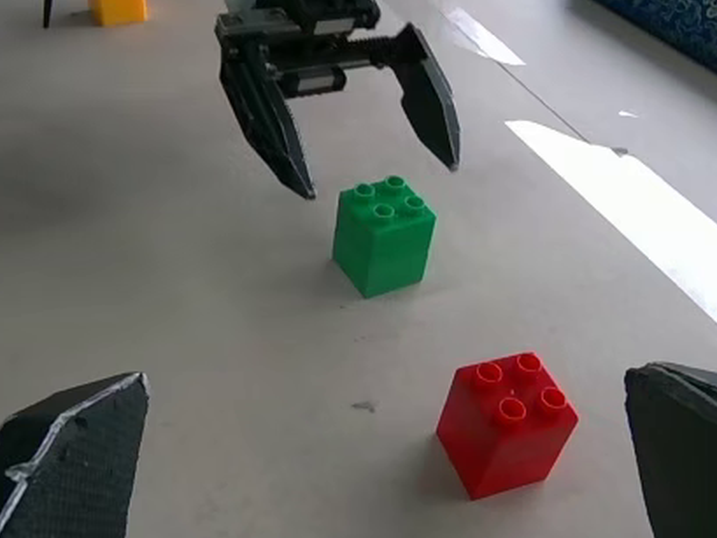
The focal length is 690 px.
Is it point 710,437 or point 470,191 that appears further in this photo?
point 470,191

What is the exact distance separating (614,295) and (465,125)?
0.479ft

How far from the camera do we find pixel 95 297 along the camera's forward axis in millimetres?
281

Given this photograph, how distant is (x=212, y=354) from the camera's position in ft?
0.873

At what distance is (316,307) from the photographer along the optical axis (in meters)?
0.291

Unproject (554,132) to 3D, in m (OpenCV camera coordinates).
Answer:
(0.114, -0.079, 0.415)

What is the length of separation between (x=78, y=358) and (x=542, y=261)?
0.677ft

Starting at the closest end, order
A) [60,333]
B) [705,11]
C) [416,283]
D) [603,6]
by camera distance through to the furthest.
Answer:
1. [60,333]
2. [416,283]
3. [705,11]
4. [603,6]

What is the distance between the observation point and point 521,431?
212 mm

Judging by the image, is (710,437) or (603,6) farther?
(603,6)

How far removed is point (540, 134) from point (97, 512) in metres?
0.377

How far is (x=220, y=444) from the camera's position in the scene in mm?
237

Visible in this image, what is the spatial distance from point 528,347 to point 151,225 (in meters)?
0.176

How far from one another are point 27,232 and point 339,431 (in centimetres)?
17.1

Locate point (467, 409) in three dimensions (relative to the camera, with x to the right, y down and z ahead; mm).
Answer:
(35, 46, 224)

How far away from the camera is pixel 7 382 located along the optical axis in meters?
0.245

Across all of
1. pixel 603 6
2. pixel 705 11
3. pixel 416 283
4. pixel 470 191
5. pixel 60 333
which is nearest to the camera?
pixel 60 333

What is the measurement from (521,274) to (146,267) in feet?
0.547

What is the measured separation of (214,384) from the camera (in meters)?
0.256

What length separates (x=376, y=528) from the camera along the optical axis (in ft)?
0.722

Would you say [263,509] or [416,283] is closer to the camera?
[263,509]

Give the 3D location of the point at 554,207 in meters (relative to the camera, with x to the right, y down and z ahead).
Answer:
(0.100, -0.031, 0.358)

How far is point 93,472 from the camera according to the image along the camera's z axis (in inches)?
3.08
